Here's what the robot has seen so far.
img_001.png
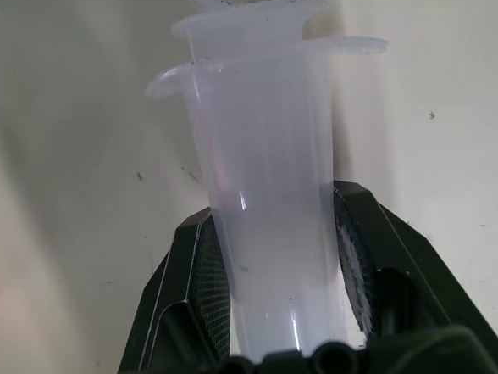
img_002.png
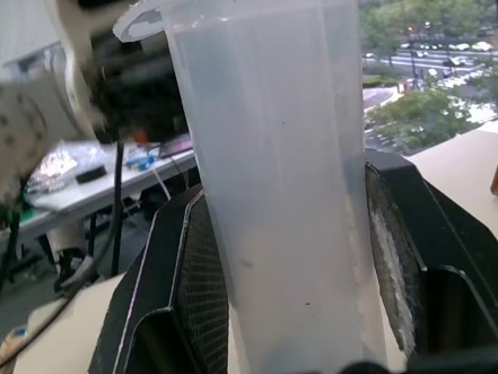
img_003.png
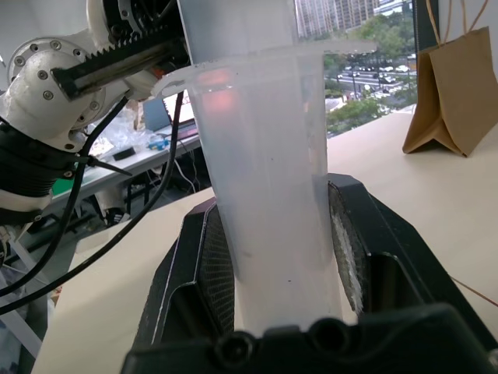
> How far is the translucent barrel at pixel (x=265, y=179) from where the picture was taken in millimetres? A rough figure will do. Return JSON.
{"estimate_mm": 79}
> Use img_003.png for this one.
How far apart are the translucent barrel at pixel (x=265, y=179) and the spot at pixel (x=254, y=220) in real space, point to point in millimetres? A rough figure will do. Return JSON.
{"estimate_mm": 12}
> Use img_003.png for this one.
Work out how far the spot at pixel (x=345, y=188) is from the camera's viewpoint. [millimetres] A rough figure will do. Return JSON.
{"estimate_mm": 82}
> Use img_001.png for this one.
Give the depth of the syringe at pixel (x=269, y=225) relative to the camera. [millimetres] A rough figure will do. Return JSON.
{"estimate_mm": 84}
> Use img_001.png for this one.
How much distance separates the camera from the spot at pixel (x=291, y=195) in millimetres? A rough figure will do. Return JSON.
{"estimate_mm": 82}
